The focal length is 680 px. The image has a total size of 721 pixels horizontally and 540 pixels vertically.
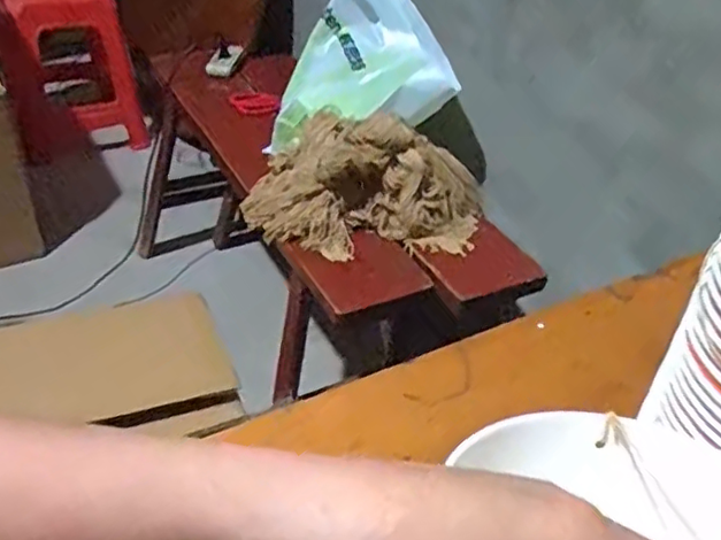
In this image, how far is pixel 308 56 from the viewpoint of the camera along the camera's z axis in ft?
4.015

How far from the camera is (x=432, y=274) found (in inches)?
38.55

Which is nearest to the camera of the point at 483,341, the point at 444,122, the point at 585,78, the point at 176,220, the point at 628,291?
the point at 483,341

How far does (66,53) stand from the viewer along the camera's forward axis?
2.147 metres

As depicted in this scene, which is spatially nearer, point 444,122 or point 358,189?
point 358,189

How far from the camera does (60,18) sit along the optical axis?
1876 mm

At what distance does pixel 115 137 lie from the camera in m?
2.085

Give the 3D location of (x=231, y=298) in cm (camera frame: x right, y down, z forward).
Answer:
(-36.1, 7.9, 191.4)

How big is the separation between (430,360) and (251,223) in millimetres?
562

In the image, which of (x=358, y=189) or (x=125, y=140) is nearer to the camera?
(x=358, y=189)

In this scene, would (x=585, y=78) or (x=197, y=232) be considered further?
(x=197, y=232)

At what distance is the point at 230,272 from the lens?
6.122 ft

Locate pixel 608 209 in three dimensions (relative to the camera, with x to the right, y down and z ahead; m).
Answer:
(0.407, -0.099, 1.099)

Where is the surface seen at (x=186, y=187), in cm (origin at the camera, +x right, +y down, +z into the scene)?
(-42.7, -20.3, 168.5)

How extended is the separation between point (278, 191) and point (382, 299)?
0.225 metres

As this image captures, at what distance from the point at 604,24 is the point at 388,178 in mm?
374

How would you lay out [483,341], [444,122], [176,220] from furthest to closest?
[176,220]
[444,122]
[483,341]

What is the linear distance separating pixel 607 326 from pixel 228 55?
109.4 centimetres

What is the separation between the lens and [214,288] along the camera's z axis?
1.873 m

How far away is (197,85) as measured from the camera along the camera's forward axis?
142.9 cm

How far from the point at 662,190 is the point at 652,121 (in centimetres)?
11.7

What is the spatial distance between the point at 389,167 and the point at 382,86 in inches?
11.51

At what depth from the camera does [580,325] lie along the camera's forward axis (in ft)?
1.981
